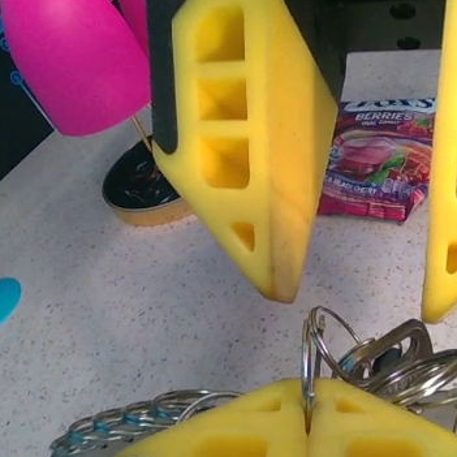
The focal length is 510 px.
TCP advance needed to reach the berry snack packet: 32.5 centimetres
